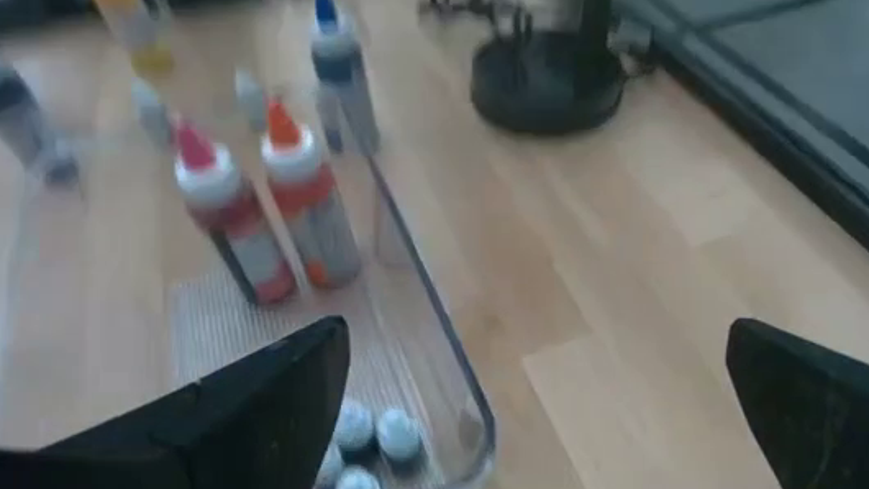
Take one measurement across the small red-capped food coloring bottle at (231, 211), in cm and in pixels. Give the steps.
True size ≈ 3.0 cm
Opposite edges: (204, 229), (255, 196)
Apparent size = √((255 - 204)² + (229 - 196)²) = 61 px
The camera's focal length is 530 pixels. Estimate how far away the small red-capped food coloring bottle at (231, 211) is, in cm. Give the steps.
Distance from the camera = focal length × true size / apparent size = 530 × 3.0 / 61 = 26.1 cm
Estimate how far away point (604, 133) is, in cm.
42.2
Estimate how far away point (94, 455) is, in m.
0.059
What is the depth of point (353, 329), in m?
0.310
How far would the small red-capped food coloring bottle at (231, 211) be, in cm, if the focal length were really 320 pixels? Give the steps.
Distance from the camera = focal length × true size / apparent size = 320 × 3.0 / 61 = 15.7 cm
